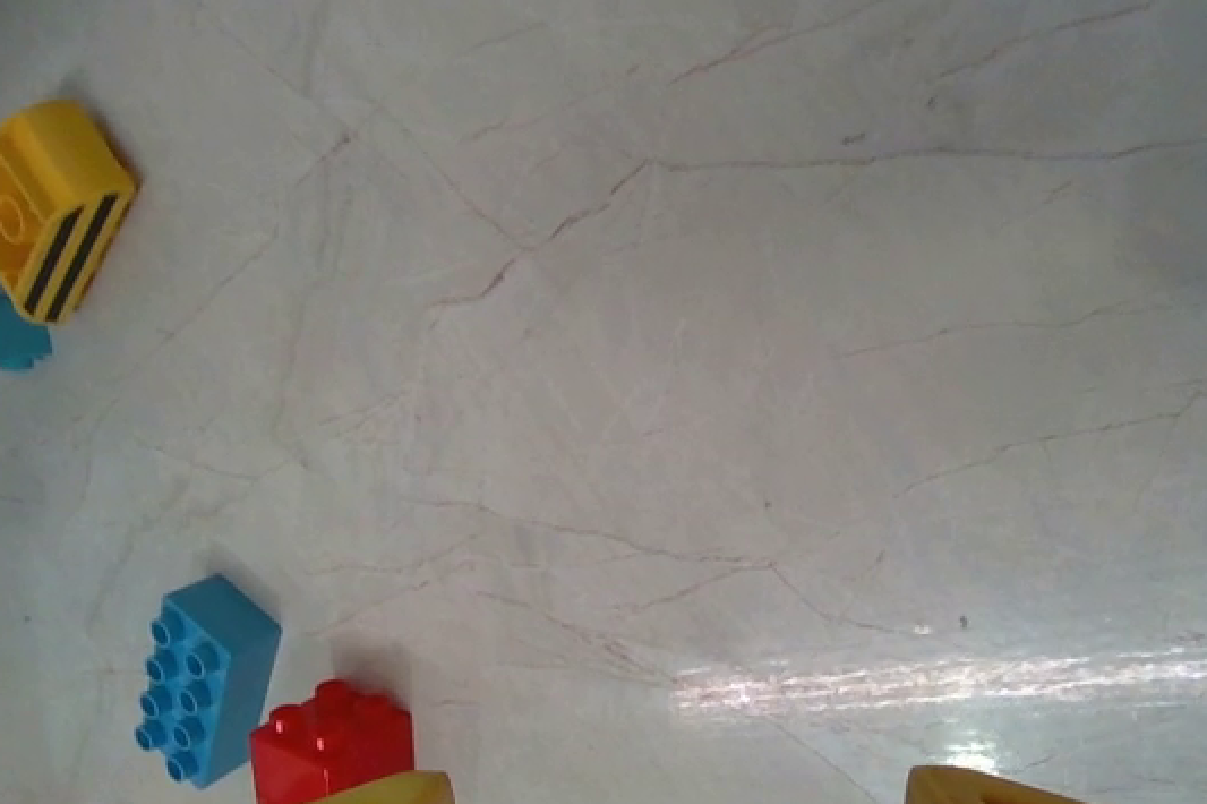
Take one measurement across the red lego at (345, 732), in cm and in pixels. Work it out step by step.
Physical size: about 4.4 cm
Endpoints: (251, 763), (408, 712)
Apparent size = sqrt((408 - 251)^2 + (763 - 712)^2) = 165 px
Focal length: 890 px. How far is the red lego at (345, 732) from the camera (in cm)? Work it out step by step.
Depth = focal length * physical size / apparent size = 890 * 4.4 / 165 = 23.7 cm
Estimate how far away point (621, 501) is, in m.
0.203
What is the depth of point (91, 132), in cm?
24.8
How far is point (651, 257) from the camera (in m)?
0.183
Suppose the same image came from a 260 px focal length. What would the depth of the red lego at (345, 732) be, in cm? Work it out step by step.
Depth = focal length * physical size / apparent size = 260 * 4.4 / 165 = 6.9 cm
